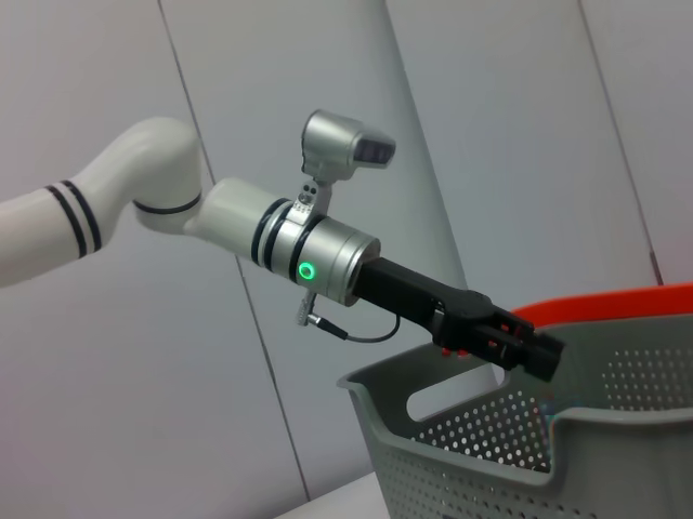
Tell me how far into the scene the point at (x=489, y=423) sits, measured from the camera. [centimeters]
It's about 63.4 cm away.

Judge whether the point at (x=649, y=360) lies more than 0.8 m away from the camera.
no

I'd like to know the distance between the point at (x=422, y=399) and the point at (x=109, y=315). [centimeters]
Around 45.3 cm, point to point.

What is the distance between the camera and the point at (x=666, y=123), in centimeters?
It's 56.0 cm away.

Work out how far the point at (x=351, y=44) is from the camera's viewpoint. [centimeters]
Maybe 98.5 cm.

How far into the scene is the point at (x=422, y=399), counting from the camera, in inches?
It's roughly 38.2 in from the lens.

